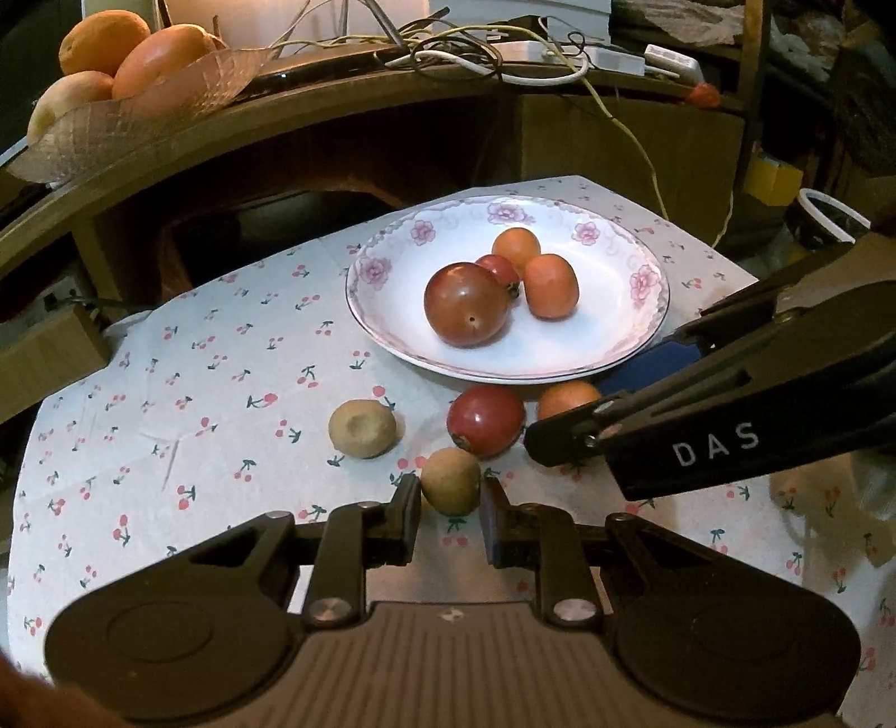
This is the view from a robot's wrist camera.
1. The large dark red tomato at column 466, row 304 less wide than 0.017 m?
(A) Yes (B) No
B
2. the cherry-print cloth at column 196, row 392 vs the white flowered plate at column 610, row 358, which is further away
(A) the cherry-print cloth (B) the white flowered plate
A
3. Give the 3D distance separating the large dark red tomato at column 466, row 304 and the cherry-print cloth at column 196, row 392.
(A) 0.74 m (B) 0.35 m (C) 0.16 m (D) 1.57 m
C
